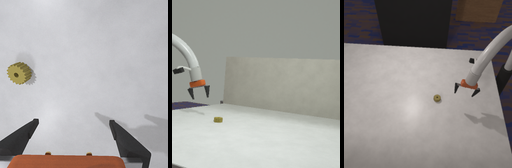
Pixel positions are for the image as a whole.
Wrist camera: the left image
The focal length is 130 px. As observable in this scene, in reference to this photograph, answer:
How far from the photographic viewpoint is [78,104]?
29.1cm

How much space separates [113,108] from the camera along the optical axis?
0.276 m

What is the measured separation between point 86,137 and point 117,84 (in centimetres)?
16.9

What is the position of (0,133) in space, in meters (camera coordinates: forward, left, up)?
(0.401, 0.264, -0.155)

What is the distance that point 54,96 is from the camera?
11.61 inches

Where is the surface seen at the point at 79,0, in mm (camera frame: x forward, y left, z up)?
(202, 8, 134)

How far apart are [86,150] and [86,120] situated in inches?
4.22

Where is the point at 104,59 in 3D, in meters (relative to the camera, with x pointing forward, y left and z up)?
(0.234, -0.038, 0.046)

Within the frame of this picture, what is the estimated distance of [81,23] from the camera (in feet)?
0.711

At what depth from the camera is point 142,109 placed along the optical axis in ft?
0.862

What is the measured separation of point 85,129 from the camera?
31.9cm

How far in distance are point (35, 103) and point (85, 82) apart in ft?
0.473

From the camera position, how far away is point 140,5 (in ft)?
0.621

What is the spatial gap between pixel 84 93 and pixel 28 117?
0.600 feet

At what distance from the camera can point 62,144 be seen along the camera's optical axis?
1.188 ft

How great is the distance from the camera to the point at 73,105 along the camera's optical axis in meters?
0.295

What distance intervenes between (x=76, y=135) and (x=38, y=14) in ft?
0.942

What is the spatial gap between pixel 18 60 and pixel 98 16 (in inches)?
7.36
